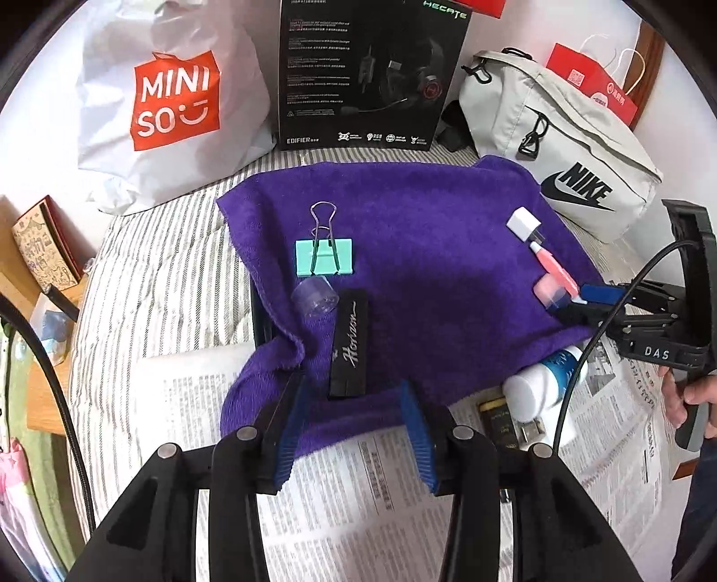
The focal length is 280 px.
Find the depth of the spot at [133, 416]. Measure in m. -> 0.139 metres
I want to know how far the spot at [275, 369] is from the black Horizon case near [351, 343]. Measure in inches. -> 1.9 inches
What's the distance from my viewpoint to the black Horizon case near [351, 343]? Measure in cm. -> 16.5 centimetres
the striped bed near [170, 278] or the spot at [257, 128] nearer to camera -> the striped bed near [170, 278]
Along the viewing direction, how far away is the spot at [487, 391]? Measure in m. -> 0.177 metres
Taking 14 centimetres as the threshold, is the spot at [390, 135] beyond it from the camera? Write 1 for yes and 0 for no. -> 1
